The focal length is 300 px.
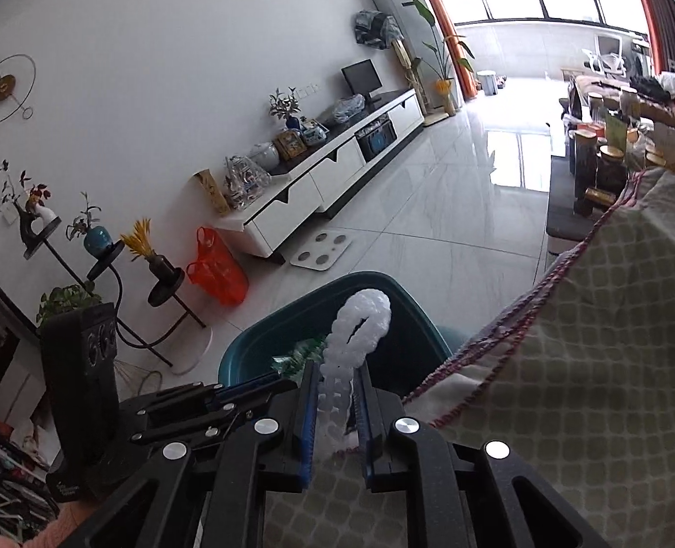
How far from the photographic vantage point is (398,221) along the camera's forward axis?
152.8 cm

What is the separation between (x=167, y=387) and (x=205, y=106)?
1.54 m

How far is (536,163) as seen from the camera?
149.7 cm

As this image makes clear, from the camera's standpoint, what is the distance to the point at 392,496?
10.3 cm

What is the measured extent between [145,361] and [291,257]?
1032mm

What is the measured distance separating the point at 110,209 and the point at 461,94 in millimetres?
3268

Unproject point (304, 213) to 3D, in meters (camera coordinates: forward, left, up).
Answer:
(1.640, 0.180, 0.337)

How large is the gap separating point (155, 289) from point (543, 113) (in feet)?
10.81

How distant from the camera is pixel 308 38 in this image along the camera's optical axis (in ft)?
5.71

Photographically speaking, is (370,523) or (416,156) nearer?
(370,523)

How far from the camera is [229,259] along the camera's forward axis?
153.1 centimetres

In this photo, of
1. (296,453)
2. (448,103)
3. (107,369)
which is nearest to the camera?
(296,453)

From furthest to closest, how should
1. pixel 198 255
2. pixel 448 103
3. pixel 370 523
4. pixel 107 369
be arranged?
pixel 448 103, pixel 198 255, pixel 107 369, pixel 370 523

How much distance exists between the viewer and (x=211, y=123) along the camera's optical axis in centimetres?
144.2

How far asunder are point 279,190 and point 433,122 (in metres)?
1.80

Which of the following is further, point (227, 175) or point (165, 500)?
point (227, 175)

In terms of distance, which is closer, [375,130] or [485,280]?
[485,280]

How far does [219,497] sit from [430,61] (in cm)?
323.3

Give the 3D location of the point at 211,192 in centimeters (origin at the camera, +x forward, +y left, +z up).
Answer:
(146.7, 67.0, 44.4)

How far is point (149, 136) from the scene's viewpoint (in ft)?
3.97

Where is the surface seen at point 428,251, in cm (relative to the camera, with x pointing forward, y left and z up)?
(128.8, -40.2, 10.2)

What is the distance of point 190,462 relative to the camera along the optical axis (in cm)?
5.9

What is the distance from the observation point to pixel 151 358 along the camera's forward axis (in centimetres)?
139.7
